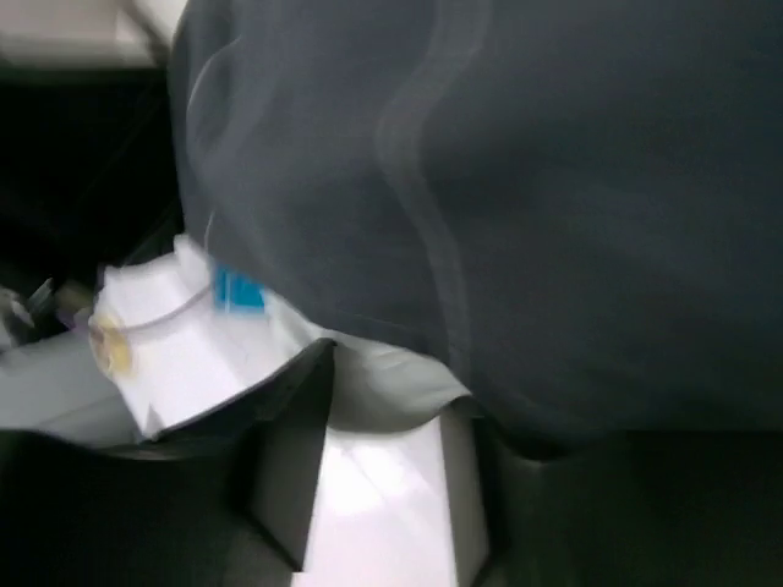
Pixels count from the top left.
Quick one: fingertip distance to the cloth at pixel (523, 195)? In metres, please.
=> 0.076 metres away.
